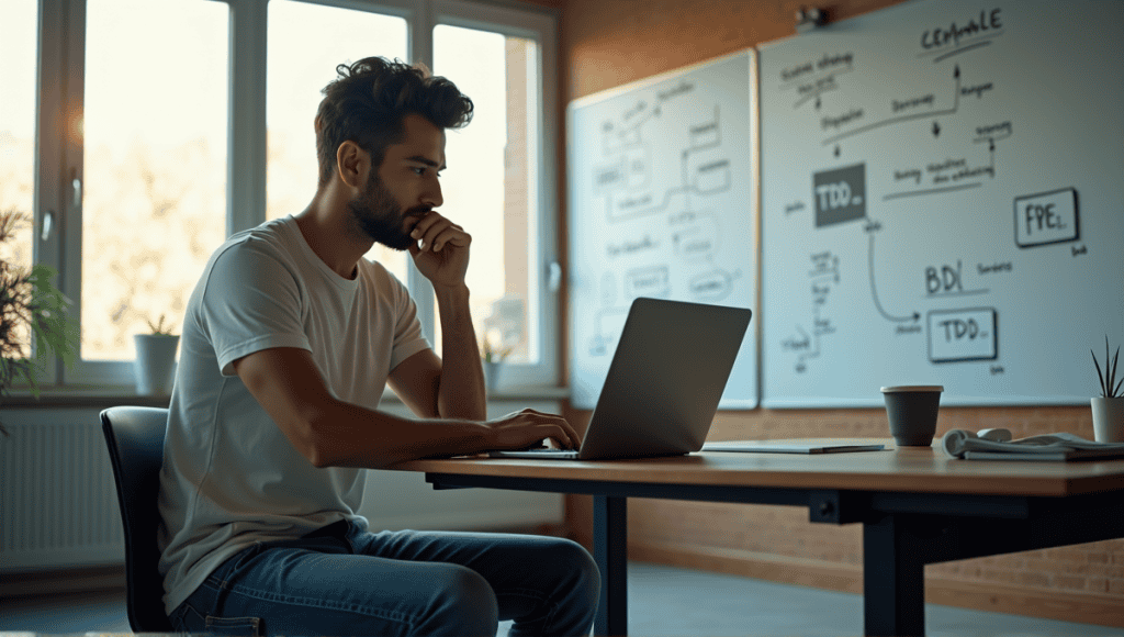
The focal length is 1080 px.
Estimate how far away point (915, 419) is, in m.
1.68
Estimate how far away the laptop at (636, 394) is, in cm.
142.4
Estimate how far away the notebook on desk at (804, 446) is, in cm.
162.6
